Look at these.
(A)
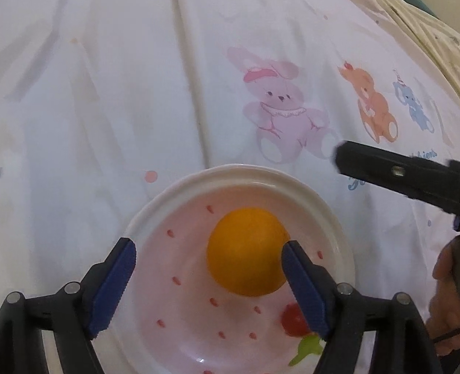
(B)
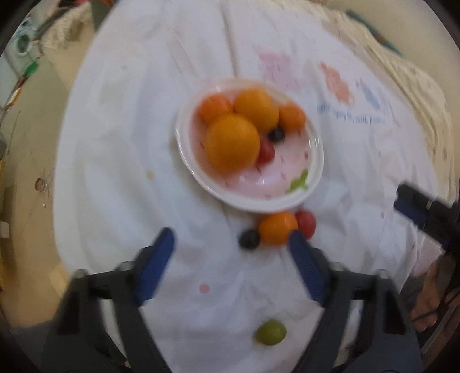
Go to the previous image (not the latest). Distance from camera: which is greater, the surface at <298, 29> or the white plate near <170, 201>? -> surface at <298, 29>
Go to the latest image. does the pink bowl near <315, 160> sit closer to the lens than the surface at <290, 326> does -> no
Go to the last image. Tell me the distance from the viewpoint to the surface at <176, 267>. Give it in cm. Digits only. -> 15.3
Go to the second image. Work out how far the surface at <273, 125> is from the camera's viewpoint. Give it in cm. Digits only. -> 21.1
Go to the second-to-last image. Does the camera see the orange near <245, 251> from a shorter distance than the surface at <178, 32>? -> yes
